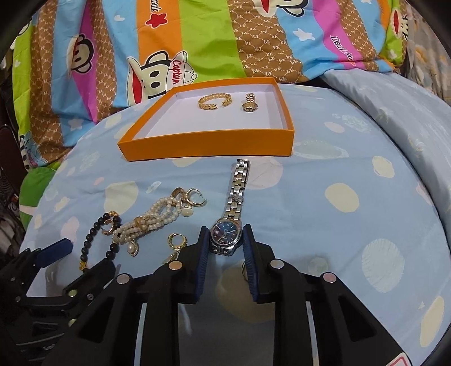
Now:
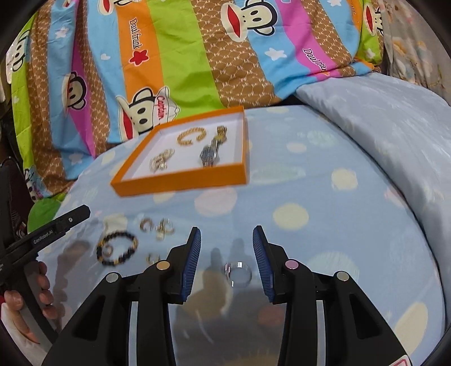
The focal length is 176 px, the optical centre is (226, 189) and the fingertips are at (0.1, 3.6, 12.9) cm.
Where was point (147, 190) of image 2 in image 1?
[165, 154]
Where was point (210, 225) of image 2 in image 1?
[253, 200]
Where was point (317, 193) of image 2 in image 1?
[363, 176]
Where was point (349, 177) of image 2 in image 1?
[387, 166]
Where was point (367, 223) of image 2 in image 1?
[406, 214]
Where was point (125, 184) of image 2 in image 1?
[137, 144]
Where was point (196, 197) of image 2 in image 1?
[231, 165]
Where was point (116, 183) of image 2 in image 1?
[126, 143]
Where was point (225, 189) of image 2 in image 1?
[266, 159]
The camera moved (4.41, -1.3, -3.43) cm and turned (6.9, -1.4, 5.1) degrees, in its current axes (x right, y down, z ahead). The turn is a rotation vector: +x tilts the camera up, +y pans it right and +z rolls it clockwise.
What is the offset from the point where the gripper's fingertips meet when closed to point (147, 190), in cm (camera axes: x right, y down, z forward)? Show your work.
In image 1: (165, 154)
Lens distortion: too large to triangulate
Estimated depth ≈ 22.9 cm
Right of the camera ≈ -11.0 cm
Down from the camera ≈ 0.2 cm
Offset = (right, down, depth) − fingertips = (-11.0, 0.2, 22.9) − (0.1, 3.6, 12.9) = (-11.1, -3.4, 10.0) cm
Is that point where the fingertips would close? no
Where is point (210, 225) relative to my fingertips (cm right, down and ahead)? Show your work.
In image 1: (253, 200)
Lens distortion: small
Corrected for the turn = (253, 200) rotated by (-6.9, 1.4, -5.1) degrees = (260, 219)
Shift in x = 260 − 210 = 50 px
Pixels from centre = 260 − 226 = 34 px
Depth = (focal length × move right − pixels from centre × move ahead) / shift = (176 × 4.41 − 34 × (-3.43)) / 50 = (776.16 − (-116.62)) / 50 = 892.78 / 50 = 17.9 cm
Right of the camera ≈ -1.7 cm
Down from the camera ≈ 3.8 cm
Offset = (right, down, depth) − fingertips = (-1.7, 3.8, 17.9) − (0.1, 3.6, 12.9) = (-1.8, 0.2, 5.0) cm
Is that point where the fingertips would close? no
